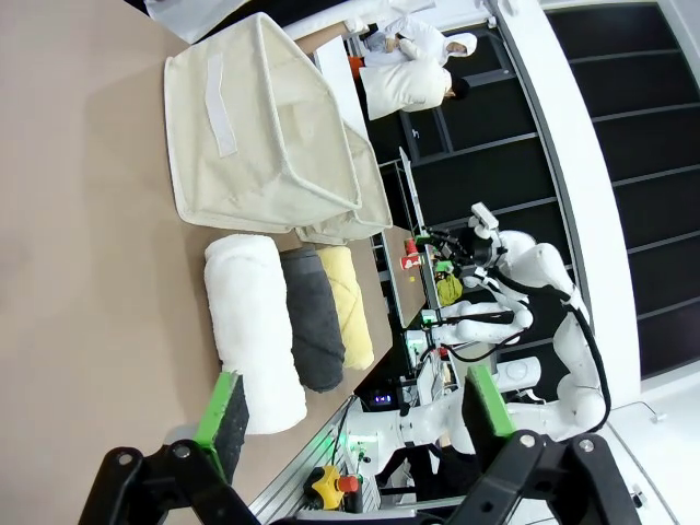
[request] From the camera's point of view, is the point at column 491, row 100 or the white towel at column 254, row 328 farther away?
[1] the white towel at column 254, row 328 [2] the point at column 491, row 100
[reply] 2
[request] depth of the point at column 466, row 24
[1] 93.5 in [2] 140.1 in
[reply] 2
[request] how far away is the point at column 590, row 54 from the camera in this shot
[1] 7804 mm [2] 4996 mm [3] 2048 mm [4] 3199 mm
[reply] 4
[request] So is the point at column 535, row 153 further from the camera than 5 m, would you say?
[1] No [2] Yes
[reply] 1
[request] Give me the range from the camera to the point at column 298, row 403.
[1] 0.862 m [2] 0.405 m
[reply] 2
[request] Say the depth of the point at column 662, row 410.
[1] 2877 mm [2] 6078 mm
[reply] 1
